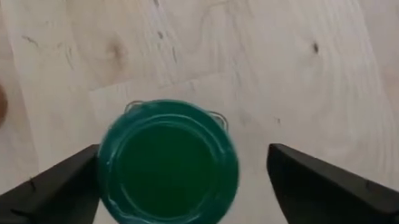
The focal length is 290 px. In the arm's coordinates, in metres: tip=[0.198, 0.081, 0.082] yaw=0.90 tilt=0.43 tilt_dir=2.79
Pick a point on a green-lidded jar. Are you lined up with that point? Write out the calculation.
Green-lidded jar: at (169, 169)
Going straight down, the gripper lands at: (186, 155)
Gap right in the picture: about -0.004 m
Gap up in the picture: about -0.002 m
Picture right, in the arm's axes = (cos(yaw), sin(yaw)) = (cos(0.90), sin(0.90)) = (0.622, 0.783)
Picture up, in the arm's axes = (-sin(yaw), cos(yaw)) = (-0.783, 0.622)
Move = gap right * picture right + gap up * picture up = -0.004 * (0.622, 0.783) + (-0.002) * (-0.783, 0.622) = (-0.001, -0.004) m
Target = tip + move = (0.198, 0.081) + (-0.001, -0.004) = (0.197, 0.077) m
Distance to move = sqrt((-0.001)^2 + (-0.004)^2) = 0.004 m
Lined up (within 0.02 m)? 0.004 < 0.02, so yes
